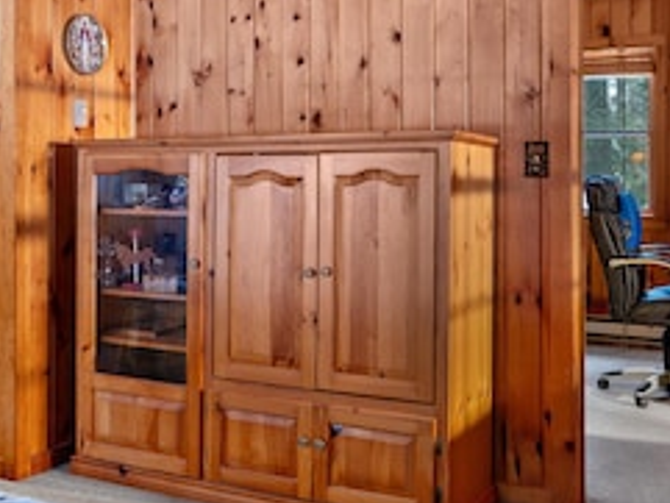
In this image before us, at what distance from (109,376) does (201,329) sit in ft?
1.56

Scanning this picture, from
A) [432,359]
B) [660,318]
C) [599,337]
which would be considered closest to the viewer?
[432,359]

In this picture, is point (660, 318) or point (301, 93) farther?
point (660, 318)

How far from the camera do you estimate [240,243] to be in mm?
3238

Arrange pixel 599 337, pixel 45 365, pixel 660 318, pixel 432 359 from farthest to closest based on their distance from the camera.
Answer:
pixel 599 337, pixel 660 318, pixel 45 365, pixel 432 359

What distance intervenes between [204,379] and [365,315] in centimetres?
68

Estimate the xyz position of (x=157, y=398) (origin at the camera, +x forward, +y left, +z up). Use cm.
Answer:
(343, 67, -54)

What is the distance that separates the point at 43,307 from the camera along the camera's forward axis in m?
3.61

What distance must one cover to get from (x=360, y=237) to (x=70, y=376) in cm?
151

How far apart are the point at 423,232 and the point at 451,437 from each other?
2.13 feet

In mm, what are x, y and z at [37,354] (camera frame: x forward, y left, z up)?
(3596, 1188, -405)

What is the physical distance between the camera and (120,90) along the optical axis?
397 centimetres

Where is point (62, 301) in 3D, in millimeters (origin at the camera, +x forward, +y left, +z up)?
(3723, 1128, -203)

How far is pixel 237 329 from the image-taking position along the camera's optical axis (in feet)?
10.7

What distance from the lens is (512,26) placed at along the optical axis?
3324mm

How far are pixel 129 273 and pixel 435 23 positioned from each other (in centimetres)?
151

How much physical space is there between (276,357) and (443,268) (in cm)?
68

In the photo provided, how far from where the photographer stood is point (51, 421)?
3.69m

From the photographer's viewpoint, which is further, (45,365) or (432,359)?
(45,365)

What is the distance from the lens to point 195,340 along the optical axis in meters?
3.34

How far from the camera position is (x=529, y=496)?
3403 millimetres

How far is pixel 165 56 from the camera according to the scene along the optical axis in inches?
156
